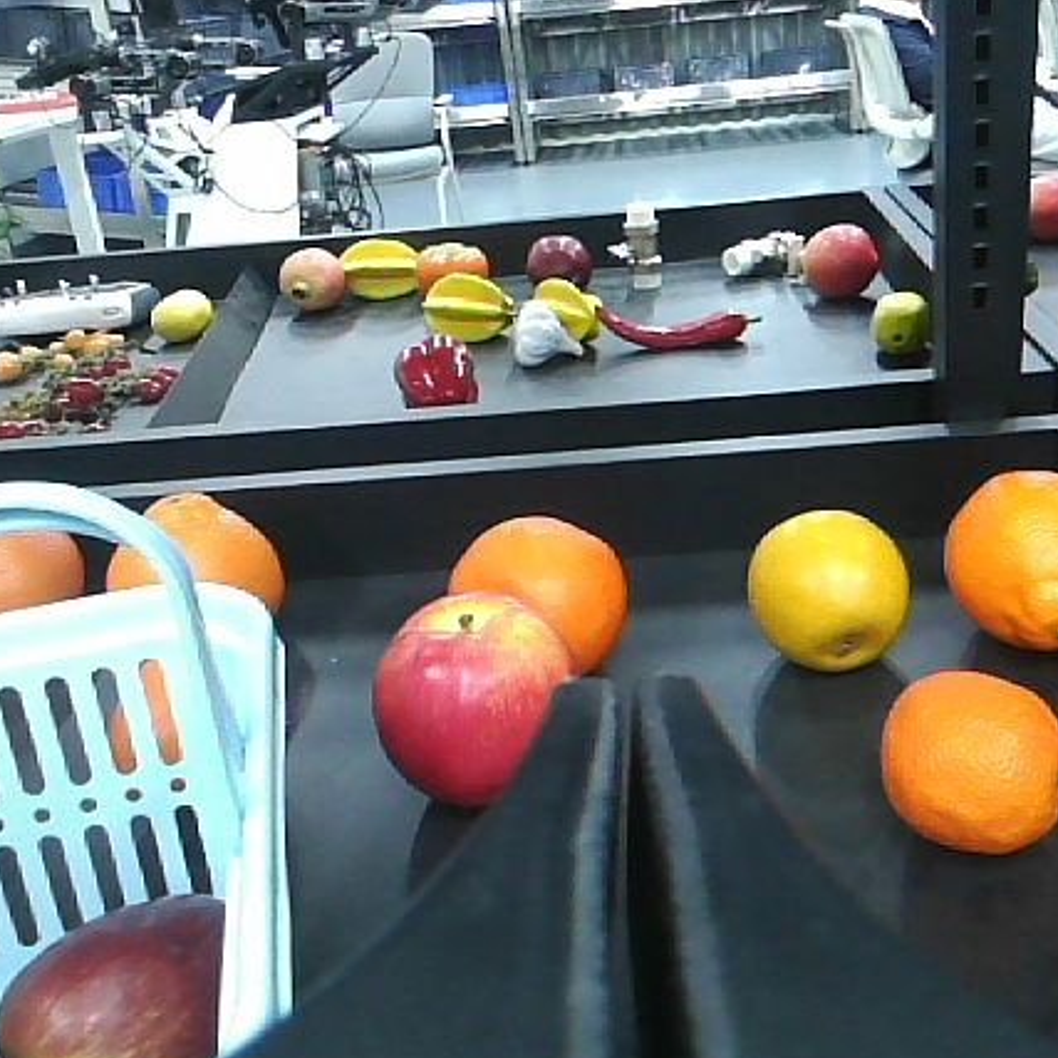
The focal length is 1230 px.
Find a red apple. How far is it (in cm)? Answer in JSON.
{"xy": [469, 672], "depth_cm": 55.4}
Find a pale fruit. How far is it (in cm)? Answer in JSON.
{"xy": [828, 573], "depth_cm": 62.8}
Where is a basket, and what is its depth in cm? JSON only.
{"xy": [3, 828], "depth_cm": 47.7}
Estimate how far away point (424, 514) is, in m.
0.809
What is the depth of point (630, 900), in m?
0.107
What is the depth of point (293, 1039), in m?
0.063
